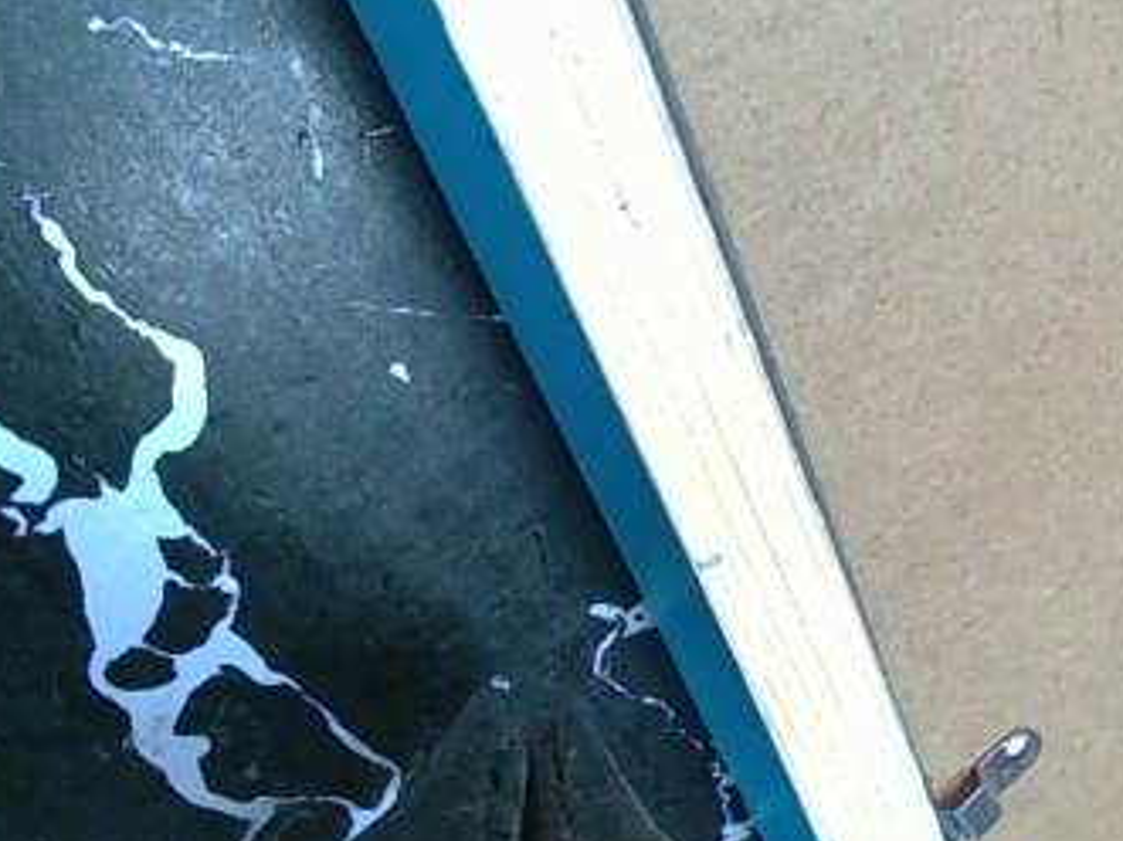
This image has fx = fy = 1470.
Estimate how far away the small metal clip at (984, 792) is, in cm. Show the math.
Actual size ~ 1.7 cm
Endpoints: (940, 828), (1039, 749)
Size in the image = sqrt((1039 - 940)**2 + (828 - 749)**2) = 127 px
Distance = focal length * actual size / size in the image = 1470 * 1.7 / 127 = 19.7 cm
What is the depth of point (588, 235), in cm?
13.0
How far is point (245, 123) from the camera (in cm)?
12.2
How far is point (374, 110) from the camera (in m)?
0.126
